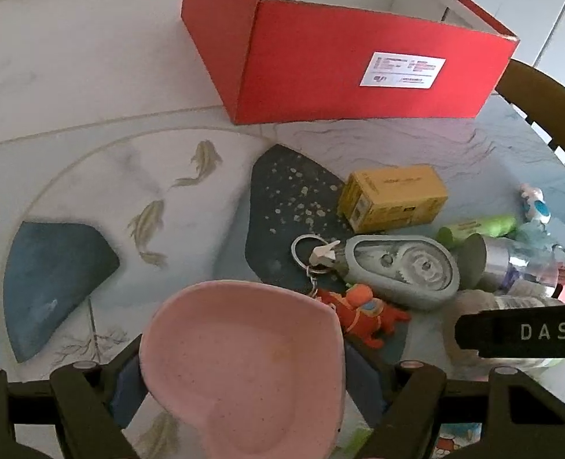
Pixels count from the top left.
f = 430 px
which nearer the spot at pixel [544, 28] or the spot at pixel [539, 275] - the spot at pixel [539, 275]
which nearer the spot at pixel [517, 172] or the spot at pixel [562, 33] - the spot at pixel [517, 172]
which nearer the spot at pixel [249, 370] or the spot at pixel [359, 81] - the spot at pixel [249, 370]
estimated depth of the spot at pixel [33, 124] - 28.9cm
